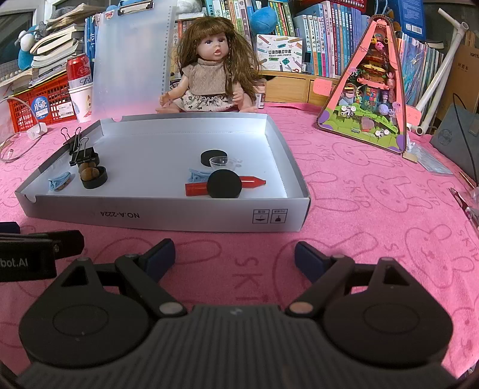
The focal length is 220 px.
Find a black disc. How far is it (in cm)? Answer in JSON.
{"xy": [223, 184], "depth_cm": 21.2}
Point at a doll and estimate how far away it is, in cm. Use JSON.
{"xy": [215, 58], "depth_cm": 41.1}
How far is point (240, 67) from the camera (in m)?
0.43
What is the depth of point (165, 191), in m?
0.22
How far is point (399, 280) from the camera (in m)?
0.07
